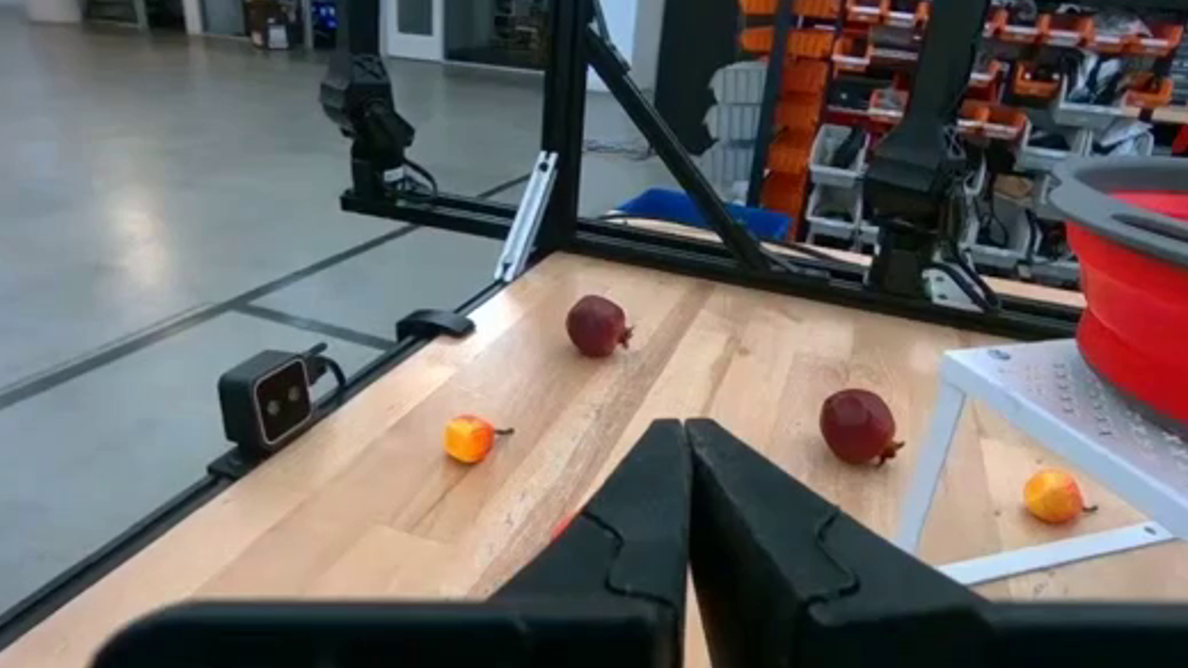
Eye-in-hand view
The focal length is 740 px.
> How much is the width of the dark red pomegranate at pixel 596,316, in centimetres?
4.8 cm
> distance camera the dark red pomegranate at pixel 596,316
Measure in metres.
0.589 m
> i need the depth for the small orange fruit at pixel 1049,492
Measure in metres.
0.440 m
